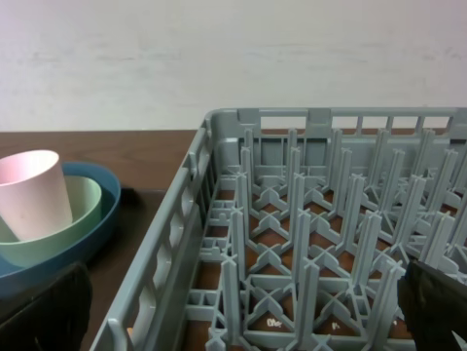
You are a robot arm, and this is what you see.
In the image, the sideways direction away from the cup at (x=21, y=183) for the gripper is right.
If the robot picked up the grey rack at (x=306, y=214), it would carry it to the cup at (x=21, y=183) by moving it to the left in the frame.
